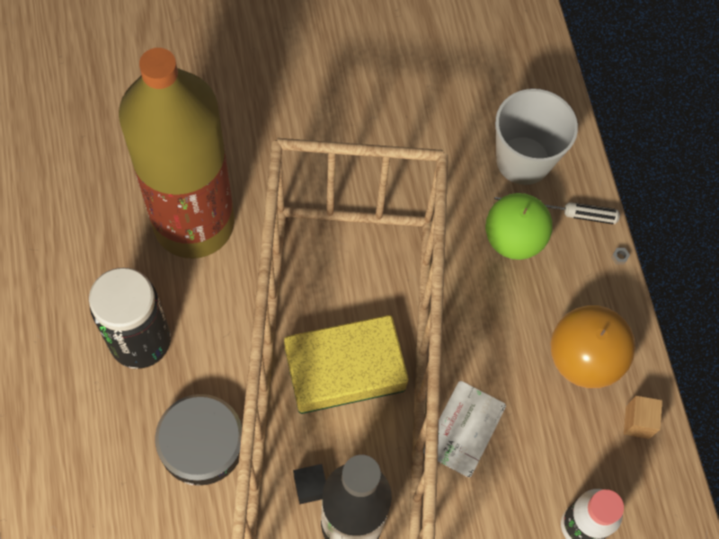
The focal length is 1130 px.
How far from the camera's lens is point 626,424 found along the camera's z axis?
1140mm

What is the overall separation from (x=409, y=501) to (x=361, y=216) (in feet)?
1.007

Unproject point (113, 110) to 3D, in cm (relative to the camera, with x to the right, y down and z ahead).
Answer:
(-27.5, -17.7, 126.5)

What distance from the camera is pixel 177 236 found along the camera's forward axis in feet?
3.774

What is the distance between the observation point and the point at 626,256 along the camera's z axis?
1.213m

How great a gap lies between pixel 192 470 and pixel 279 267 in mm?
235

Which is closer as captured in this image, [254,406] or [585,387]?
[254,406]

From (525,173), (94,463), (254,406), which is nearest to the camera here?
(254,406)

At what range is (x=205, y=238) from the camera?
1.162 m

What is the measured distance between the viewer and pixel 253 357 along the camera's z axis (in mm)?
990

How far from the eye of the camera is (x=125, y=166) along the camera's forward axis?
1.239m

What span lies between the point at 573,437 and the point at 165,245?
18.36 inches

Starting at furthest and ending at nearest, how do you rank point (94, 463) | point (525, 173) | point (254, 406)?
point (525, 173) → point (94, 463) → point (254, 406)

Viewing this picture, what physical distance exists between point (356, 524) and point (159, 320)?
0.282 metres

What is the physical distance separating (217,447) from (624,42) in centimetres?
147.3

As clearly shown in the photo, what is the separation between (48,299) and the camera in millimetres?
1177

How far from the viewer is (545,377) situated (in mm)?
1167

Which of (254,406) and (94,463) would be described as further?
(94,463)

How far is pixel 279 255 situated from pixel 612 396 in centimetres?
37.6

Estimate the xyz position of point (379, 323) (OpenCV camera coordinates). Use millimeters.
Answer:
(20, 55, 1141)

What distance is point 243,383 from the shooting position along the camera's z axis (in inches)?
45.34

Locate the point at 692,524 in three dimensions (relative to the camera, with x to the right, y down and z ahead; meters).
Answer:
(0.329, 0.251, 1.115)
